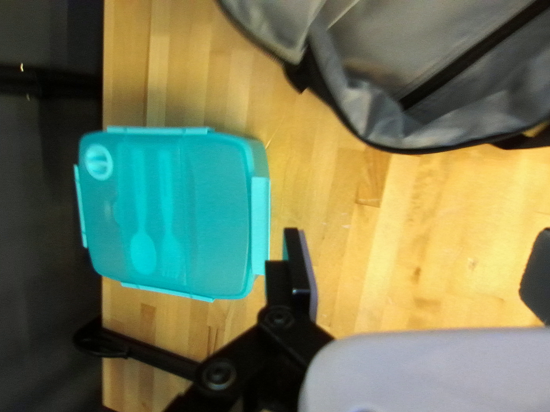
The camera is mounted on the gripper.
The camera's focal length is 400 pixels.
The distance between the lens and the point at [295, 269] is 120 millimetres.
The distance separating the point at [26, 315] and the point at [295, 269] is roughly 718 millimetres.
Out of the point at [60, 367] and the point at [277, 306], the one further from the camera is the point at [60, 367].
A string stretched from the point at [277, 306] to the point at [381, 39] would measure 362 millimetres.
From the lens, the point at [26, 315] is about 665 millimetres away.
